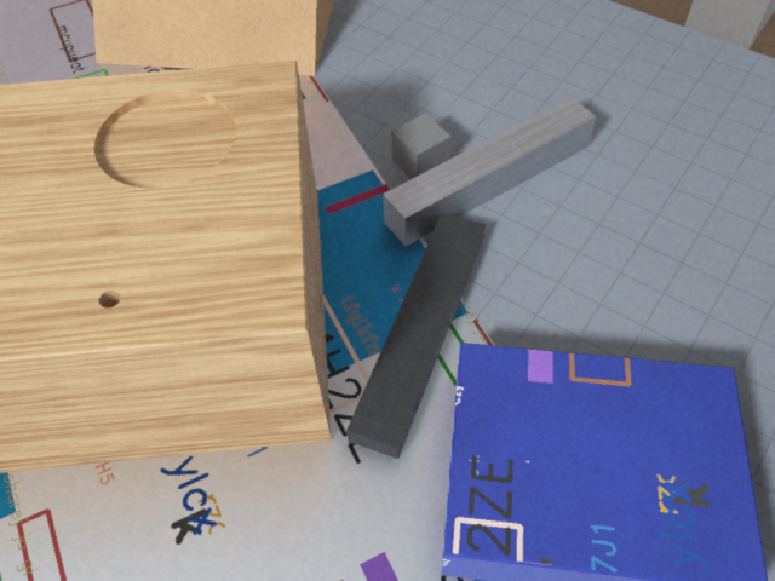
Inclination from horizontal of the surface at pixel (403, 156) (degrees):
90
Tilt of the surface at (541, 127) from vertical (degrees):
90
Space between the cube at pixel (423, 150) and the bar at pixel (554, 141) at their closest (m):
0.010
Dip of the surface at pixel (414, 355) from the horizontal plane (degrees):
0
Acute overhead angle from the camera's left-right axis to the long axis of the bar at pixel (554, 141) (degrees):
34
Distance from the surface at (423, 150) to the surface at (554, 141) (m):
0.054
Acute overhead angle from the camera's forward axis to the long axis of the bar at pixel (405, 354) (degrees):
23
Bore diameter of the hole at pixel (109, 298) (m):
0.006
